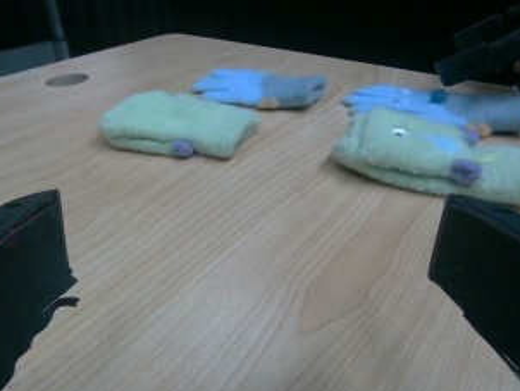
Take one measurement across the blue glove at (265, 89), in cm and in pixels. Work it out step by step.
Physical size ≈ 12.7 cm
Edge pixels: (195, 83), (320, 95)
Size in pixels = √((320 − 195)² + (95 − 83)²) = 126 px
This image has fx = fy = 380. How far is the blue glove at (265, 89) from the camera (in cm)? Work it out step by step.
Depth = focal length × physical size ÷ size in pixels = 380 × 12.7 ÷ 126 = 38.3 cm
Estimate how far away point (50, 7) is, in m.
1.59
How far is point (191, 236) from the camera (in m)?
0.20
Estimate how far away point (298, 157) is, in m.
0.27
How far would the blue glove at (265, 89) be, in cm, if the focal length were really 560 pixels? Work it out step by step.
Depth = focal length × physical size ÷ size in pixels = 560 × 12.7 ÷ 126 = 56.4 cm
